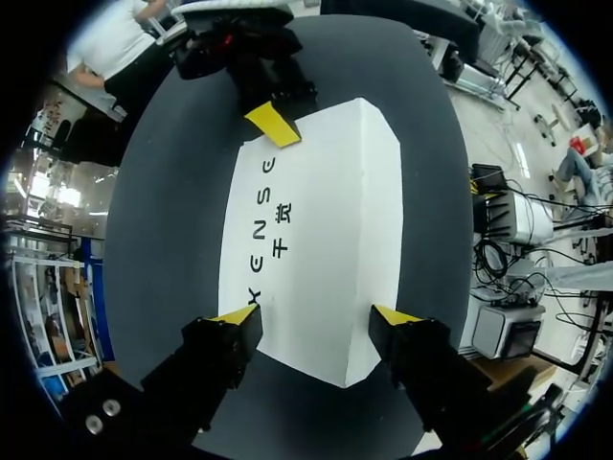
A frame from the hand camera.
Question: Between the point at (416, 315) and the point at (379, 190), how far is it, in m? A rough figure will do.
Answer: approx. 0.15 m

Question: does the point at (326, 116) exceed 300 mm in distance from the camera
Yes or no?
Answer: no

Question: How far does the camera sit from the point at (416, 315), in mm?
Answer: approx. 191 mm

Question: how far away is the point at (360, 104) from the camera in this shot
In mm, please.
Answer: approx. 118 mm

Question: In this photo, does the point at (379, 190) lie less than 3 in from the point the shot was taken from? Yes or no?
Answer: no

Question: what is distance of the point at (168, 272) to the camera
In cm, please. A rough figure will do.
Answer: approx. 24 cm

